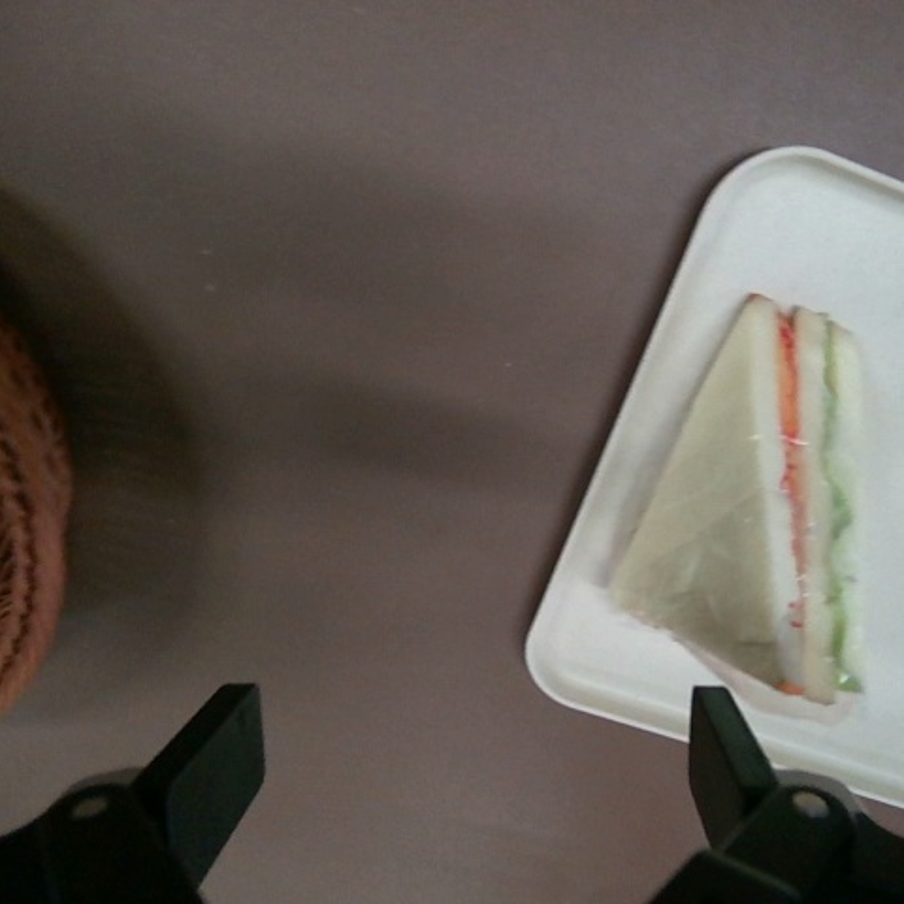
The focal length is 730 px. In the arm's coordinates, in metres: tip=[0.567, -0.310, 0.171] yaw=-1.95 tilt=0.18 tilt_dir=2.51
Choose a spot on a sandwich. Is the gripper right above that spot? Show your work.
Sandwich: pixel (767, 520)
Going straight down, the gripper lands at: (524, 449)
Error right in the picture ≈ 0.088 m
Error up in the picture ≈ 0.001 m
Picture right, in the arm's axes = (cos(yaw), sin(yaw)) = (cos(-1.95), sin(-1.95)) = (-0.370, -0.929)
Picture up, in the arm's axes = (-sin(yaw), cos(yaw)) = (0.929, -0.370)
Move = error right × picture right + error up × picture up = 0.088 × (-0.370, -0.929) + 0.001 × (0.929, -0.370) = (-0.032, -0.082) m
New position = tip + move = (0.567, -0.310) + (-0.032, -0.082) = (0.535, -0.392) m
Length of the move = √((-0.032)² + (-0.082)²) = 0.088 m
Lined up (within 0.02 m)? 0.088 ≥ 0.02, so no
